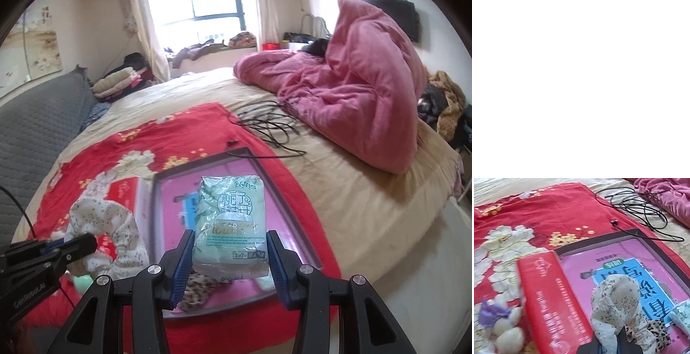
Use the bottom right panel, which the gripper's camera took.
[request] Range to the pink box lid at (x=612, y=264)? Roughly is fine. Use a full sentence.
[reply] Seen from the camera, the pink box lid at (x=612, y=264) lies at a depth of 37 cm.
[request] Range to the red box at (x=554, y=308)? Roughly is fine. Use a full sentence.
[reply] Seen from the camera, the red box at (x=554, y=308) lies at a depth of 20 cm.
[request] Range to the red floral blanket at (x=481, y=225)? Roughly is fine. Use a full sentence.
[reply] Seen from the camera, the red floral blanket at (x=481, y=225) lies at a depth of 50 cm.
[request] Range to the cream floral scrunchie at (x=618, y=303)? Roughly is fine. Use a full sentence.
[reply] Seen from the camera, the cream floral scrunchie at (x=618, y=303) lies at a depth of 10 cm.
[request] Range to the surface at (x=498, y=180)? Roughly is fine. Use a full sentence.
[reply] Seen from the camera, the surface at (x=498, y=180) lies at a depth of 89 cm.
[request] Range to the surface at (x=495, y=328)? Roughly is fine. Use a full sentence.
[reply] Seen from the camera, the surface at (x=495, y=328) lies at a depth of 23 cm.
